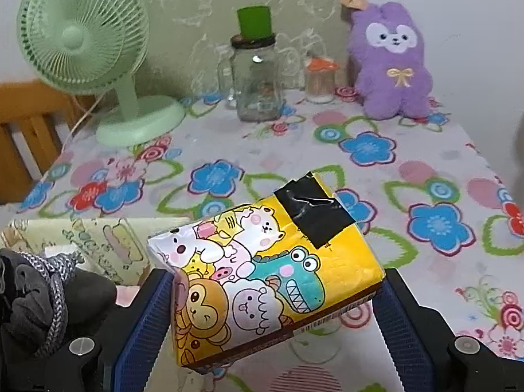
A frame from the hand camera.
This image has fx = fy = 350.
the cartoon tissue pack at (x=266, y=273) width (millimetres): 68
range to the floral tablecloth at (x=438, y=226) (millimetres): 362
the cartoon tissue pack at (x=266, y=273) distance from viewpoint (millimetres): 112
